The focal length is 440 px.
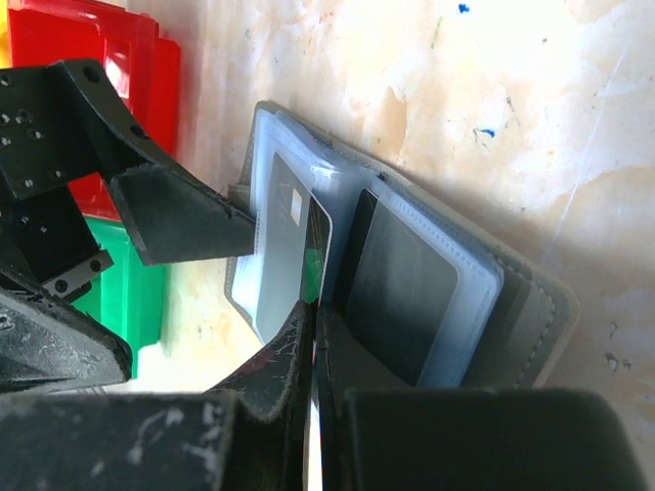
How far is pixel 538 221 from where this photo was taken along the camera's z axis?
0.343ft

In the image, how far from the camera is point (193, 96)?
0.864ft

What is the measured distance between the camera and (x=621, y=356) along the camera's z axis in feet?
0.30

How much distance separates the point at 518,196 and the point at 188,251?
14.9 cm

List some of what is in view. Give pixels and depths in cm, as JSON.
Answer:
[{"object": "holder", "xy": [531, 307], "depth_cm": 10.0}, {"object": "bank card", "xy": [316, 246], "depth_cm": 14.6}]

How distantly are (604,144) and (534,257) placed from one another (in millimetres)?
29

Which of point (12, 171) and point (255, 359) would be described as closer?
point (255, 359)

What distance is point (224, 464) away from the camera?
3.1cm

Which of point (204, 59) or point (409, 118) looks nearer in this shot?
point (409, 118)

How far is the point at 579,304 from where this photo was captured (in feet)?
0.32

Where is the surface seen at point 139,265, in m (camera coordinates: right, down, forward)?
(-0.125, 0.013, 0.295)

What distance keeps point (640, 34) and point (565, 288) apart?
0.177 ft

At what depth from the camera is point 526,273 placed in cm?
10.3

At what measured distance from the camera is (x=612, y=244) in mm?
92

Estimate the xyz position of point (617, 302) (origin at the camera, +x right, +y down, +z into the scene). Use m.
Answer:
(0.061, 0.012, 0.092)

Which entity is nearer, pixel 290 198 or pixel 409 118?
pixel 409 118

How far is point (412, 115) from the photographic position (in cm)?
13.3

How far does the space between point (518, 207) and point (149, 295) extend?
0.911ft
